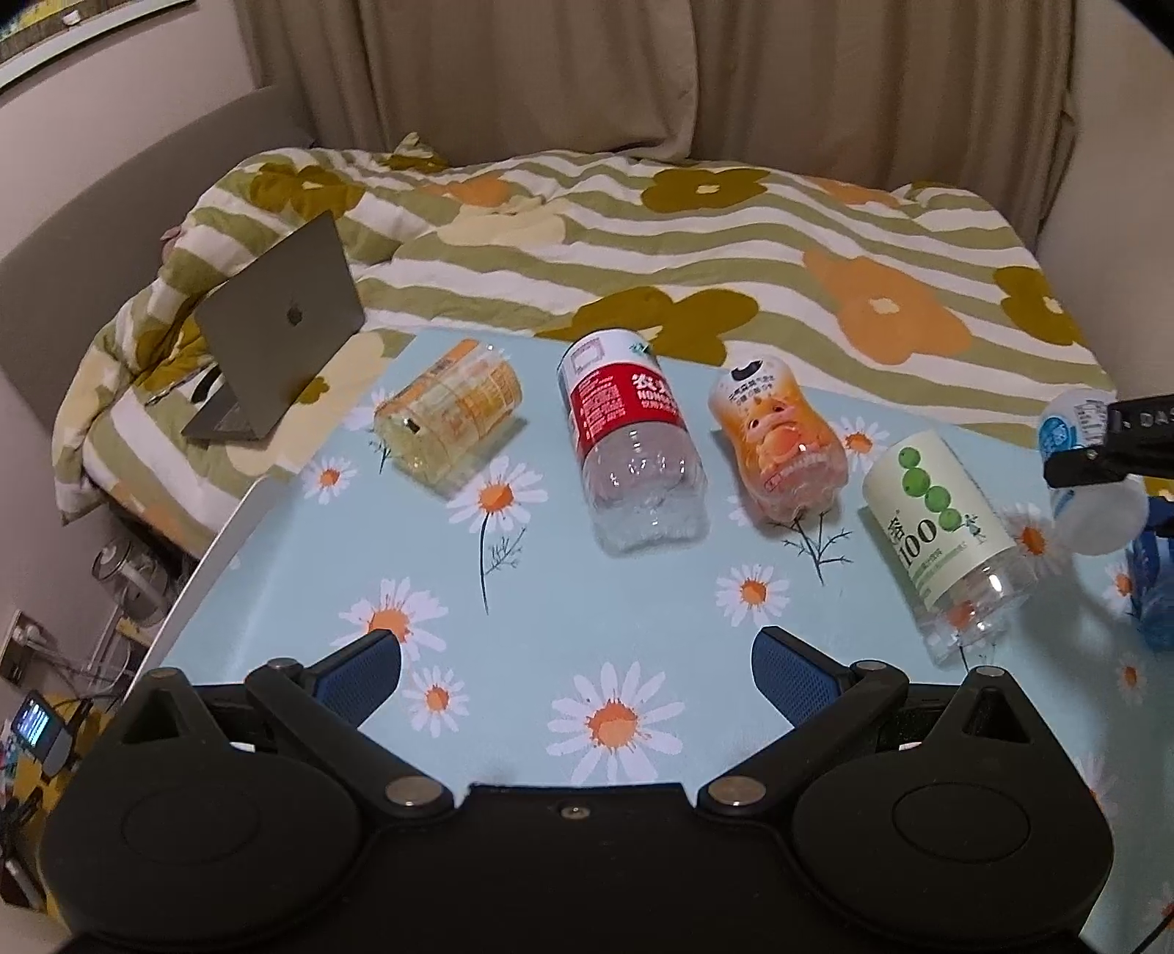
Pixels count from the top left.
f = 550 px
Quick one: the daisy-print table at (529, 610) or the green-dot cup at (947, 529), which is farther out from the camera?
Answer:
the daisy-print table
Quick one: the laptop or the red-label cup at (632, 456), which is farther out from the camera?
Answer:
the laptop
Quick one: the yellow cup at (448, 419) or the orange cup at (778, 456), which is farther out from the camera?
Answer:
the yellow cup
How far from the camera would you say the bed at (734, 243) is? No need to be exact.
Answer:
77 cm
